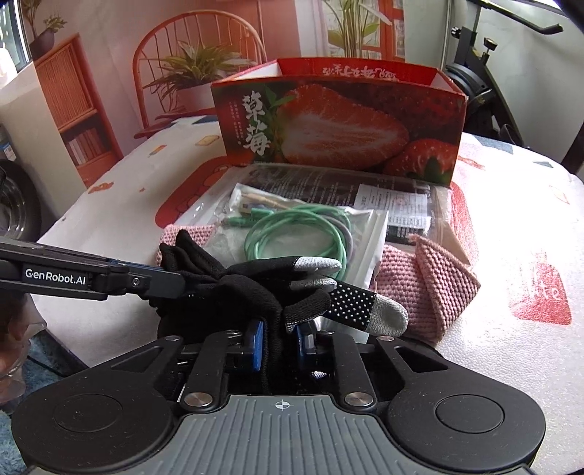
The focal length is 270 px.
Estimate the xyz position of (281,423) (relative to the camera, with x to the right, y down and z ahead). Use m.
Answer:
(0.000, 0.035, 0.049)

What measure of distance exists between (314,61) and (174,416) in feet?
1.777

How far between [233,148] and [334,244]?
244 mm

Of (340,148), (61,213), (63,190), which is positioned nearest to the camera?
(340,148)

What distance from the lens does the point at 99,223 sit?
348 millimetres

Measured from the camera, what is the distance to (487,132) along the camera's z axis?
0.723 meters

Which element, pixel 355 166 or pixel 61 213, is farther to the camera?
pixel 61 213

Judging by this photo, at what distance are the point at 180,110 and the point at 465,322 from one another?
0.896m

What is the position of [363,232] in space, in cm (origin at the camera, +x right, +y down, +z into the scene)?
(6.3, -1.7, 19.7)

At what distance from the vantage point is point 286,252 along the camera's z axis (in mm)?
213

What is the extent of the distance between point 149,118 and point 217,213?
0.700 m

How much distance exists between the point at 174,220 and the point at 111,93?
687 millimetres

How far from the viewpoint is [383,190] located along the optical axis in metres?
0.255

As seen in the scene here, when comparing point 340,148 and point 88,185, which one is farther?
point 88,185

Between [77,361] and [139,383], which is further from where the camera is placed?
[77,361]

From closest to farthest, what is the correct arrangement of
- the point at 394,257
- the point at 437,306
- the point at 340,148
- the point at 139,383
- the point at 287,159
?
the point at 139,383 < the point at 437,306 < the point at 394,257 < the point at 340,148 < the point at 287,159

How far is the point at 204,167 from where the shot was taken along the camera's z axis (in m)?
0.403

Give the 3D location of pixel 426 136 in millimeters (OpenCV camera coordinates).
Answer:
(158, -127, 242)

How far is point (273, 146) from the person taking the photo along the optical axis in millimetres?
337

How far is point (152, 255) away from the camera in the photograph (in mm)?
280

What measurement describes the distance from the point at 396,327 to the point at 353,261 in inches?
2.52

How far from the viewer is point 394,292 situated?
0.178m

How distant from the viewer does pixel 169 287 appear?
0.554 feet
